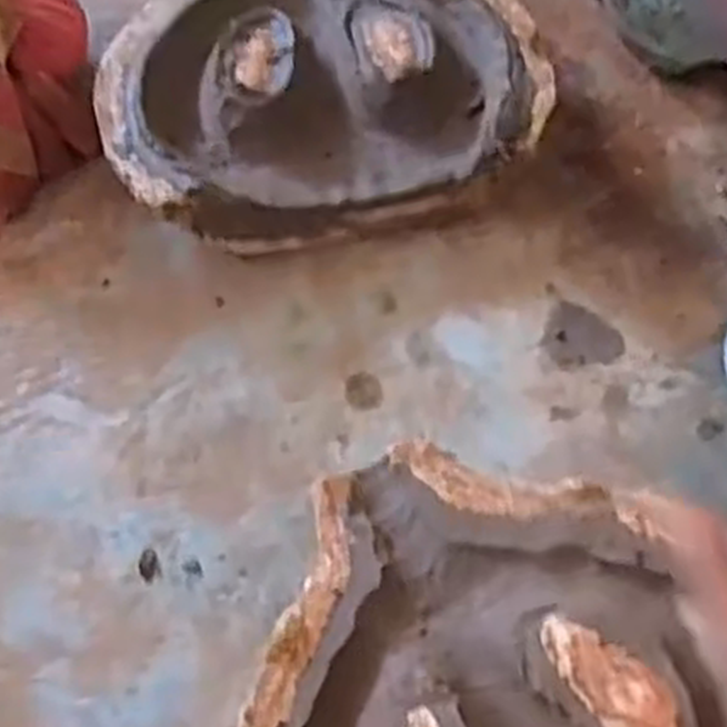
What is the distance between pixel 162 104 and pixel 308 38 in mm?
106

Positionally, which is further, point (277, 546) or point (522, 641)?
point (277, 546)

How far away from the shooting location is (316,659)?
0.53 meters

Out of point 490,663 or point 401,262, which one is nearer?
point 490,663

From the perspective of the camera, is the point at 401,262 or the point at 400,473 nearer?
the point at 400,473

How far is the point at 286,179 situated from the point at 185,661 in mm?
288

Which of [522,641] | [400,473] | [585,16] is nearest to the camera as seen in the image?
[522,641]

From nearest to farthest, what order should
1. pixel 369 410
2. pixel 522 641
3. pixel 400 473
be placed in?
1. pixel 522 641
2. pixel 400 473
3. pixel 369 410

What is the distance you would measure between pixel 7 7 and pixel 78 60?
57 millimetres

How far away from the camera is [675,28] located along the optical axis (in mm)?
687

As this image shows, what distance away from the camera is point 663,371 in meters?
0.64

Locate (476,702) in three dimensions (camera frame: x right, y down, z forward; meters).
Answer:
(0.052, 0.156, 0.520)

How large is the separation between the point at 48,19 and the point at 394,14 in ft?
0.74

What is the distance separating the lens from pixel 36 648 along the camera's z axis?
0.58 meters

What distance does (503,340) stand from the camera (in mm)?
659

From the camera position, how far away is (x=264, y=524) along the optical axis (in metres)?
0.61

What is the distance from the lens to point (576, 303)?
0.67 metres

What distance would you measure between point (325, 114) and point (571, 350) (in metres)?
0.21

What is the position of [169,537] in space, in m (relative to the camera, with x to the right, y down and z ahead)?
(-0.105, 0.094, 0.608)

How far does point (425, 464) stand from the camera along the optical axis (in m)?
0.57

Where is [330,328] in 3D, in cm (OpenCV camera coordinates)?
(-2.0, -2.1, 67.2)

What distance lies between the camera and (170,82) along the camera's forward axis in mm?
707

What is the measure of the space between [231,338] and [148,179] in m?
0.11
